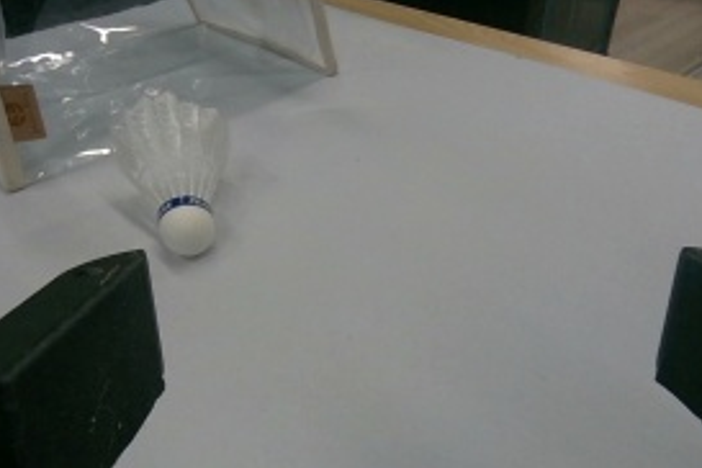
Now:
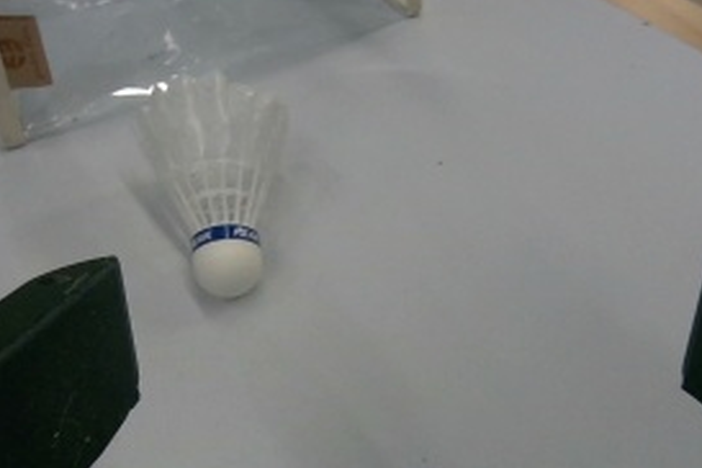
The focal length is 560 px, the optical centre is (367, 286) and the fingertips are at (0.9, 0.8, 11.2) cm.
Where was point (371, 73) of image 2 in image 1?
[301, 113]
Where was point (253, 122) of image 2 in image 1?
[200, 127]
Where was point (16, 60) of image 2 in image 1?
[18, 119]
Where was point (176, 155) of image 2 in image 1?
[142, 156]
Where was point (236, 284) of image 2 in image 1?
[194, 243]
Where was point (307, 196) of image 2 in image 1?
[251, 192]
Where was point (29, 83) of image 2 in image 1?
[28, 137]
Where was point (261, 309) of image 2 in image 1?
[216, 264]
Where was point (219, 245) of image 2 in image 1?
[177, 211]
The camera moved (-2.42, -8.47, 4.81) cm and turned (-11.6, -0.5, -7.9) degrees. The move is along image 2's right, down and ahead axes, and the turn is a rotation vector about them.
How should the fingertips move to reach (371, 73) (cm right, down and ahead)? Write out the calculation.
Same point in image 1: (301, 113)
Lens distortion: small
Without the rotation = (301, 113) rotated by (11.6, 0.5, 7.9) degrees = (335, -29)
Parallax in y = -29 − 73 = -102 px
Pixels from centre = -29 − 286 = -315 px
Depth = (focal length × move down − pixels from centre × move ahead) / parallax = (560 × (-8.47) − (-315) × 4.81) / (-102) = (-4743.2 − (-1515.15)) / (-102) = -3228.05 / (-102) = 31.6 cm
Right of the camera = (x − centre x) × depth / focal length = (371 − 367) × 31.6 / 560 = 0.2 cm
Down from the camera = (y − centre y) × depth / focal length = (73 − 286) × 31.6 / 560 = -12.0 cm
From the fingertips = (right, down, depth) − fingertips = (0.2, -12.0, 31.6) − (0.9, 0.8, 11.2) = (-0.7, -12.8, 20.4) cm
Between the fingers? no
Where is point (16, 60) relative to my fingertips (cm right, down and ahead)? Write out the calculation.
Same point in image 1: (18, 119)
Lens distortion: small
Without the rotation = (18, 119) rotated by (11.6, 0.5, 7.9) degrees = (28, -65)
Parallax in y = -65 − 60 = -125 px
Pixels from centre = -65 − 286 = -351 px
Depth = (focal length × move down − pixels from centre × move ahead) / parallax = (560 × (-8.47) − (-351) × 4.81) / (-125) = (-4743.2 − (-1688.31)) / (-125) = -3054.89 / (-125) = 24.4 cm
Right of the camera ≈ -15.5 cm
Down from the camera ≈ -10.0 cm
From the fingertips = (right, down, depth) − fingertips = (-15.5, -10.0, 24.4) − (0.9, 0.8, 11.2) = (-16.4, -10.8, 13.2) cm
Between the fingers? no
